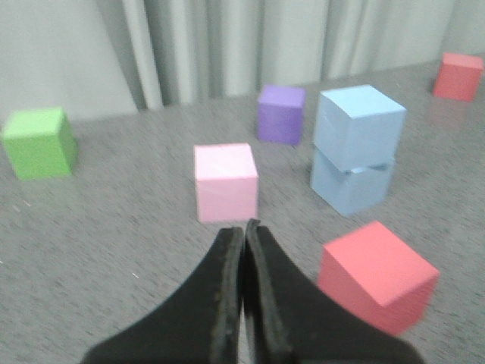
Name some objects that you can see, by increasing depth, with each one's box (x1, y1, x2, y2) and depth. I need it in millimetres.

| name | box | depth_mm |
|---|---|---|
| pink cube | [318, 221, 440, 335] | 279 |
| light blue cube | [314, 85, 406, 171] | 347 |
| pink cube | [194, 143, 258, 223] | 372 |
| light blue cube | [311, 149, 395, 217] | 394 |
| green cube | [2, 108, 77, 180] | 440 |
| purple cube | [258, 85, 305, 145] | 510 |
| red cube | [433, 53, 483, 102] | 637 |

